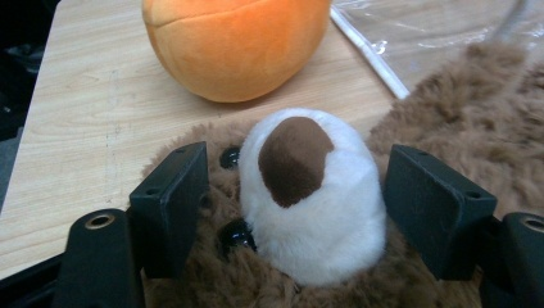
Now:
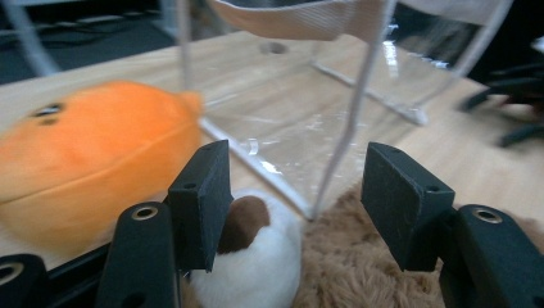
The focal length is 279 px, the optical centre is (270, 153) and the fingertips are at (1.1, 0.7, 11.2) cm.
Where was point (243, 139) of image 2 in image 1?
[375, 40]
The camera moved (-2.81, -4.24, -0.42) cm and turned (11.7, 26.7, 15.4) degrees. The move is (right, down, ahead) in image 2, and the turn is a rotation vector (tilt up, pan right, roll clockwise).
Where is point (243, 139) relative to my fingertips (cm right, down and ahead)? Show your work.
Match in image 1: (375, 40)
Lens distortion: small
With the camera's turn undone = (375, 40) rotated by (-11.7, -26.7, -15.4) degrees = (216, 101)
Parallax in y = 101 - 139 = -38 px
Pixels from centre = 101 - 153 = -52 px
Depth = (focal length · move down - pixels from centre · move ahead) / parallax = (279 · (-4.24) - (-52) · (-0.42)) / (-38) = (-1182.96 - 21.84) / (-38) = -1204.8 / (-38) = 31.7 cm
Right of the camera = (x - centre x) · depth / focal length = (243 - 270) · 31.7 / 279 = -3.1 cm
Down from the camera = (y - centre y) · depth / focal length = (139 - 153) · 31.7 / 279 = -1.6 cm
From the fingertips = (right, down, depth) - fingertips = (-3.1, -1.6, 31.7) - (1.1, 0.7, 11.2) = (-4.2, -2.3, 20.5) cm
Between the fingers? no
